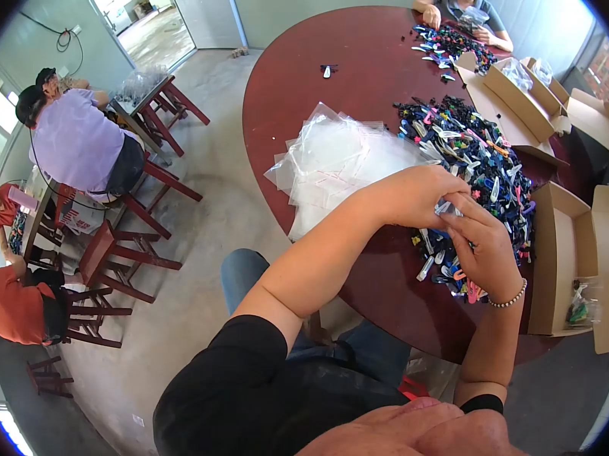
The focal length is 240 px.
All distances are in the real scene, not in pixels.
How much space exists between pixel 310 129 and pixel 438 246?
31.4 centimetres

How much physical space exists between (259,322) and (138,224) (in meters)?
1.518

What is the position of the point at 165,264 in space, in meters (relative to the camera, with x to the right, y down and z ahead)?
(-0.777, 0.201, 1.134)

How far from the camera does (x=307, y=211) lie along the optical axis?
37.8 cm

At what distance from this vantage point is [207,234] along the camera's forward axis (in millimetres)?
1306

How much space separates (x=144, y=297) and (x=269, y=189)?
1.294m

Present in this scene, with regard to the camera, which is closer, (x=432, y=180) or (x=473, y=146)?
(x=432, y=180)

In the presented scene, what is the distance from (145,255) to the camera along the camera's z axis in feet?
3.275

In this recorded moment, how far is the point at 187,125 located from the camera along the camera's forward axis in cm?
163.4

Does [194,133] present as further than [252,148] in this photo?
Yes

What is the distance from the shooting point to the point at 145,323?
44.09 inches

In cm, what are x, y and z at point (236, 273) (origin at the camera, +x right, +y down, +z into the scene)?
(-18.2, 12.2, 60.4)

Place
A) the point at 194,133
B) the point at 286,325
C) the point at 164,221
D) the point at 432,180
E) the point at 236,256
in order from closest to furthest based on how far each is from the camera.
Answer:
the point at 432,180 → the point at 286,325 → the point at 236,256 → the point at 164,221 → the point at 194,133

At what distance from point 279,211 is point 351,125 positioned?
0.219m

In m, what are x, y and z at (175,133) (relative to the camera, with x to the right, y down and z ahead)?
(-1.061, -0.782, 1.602)

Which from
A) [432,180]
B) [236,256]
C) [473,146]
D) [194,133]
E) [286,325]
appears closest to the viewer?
[432,180]

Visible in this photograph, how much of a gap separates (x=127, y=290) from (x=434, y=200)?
1501 mm

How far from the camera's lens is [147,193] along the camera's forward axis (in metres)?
1.466

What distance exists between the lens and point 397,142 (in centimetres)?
39.4

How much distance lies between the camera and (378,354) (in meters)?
0.488

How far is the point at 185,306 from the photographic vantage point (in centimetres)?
118.5

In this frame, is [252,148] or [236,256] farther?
[236,256]

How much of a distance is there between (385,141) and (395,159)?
0.044m
